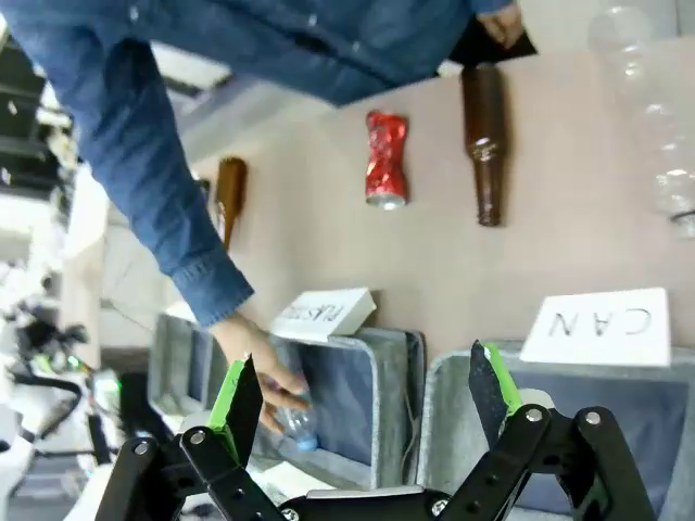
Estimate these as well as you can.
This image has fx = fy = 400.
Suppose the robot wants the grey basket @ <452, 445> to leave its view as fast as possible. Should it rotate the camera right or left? left
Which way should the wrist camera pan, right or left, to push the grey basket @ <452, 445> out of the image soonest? left
